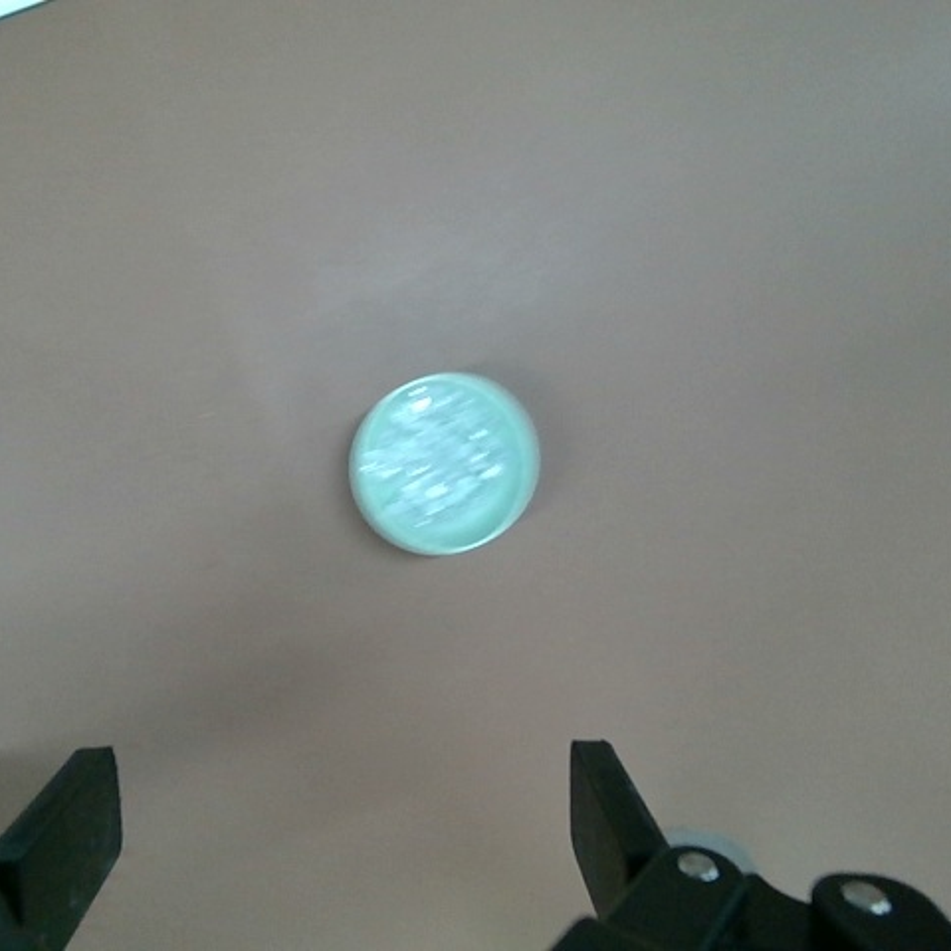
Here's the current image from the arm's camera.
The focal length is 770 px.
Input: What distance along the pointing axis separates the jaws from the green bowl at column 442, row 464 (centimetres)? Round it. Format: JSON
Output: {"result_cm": 44}
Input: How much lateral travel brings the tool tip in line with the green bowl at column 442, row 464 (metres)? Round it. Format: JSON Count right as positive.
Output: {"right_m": 0.05}
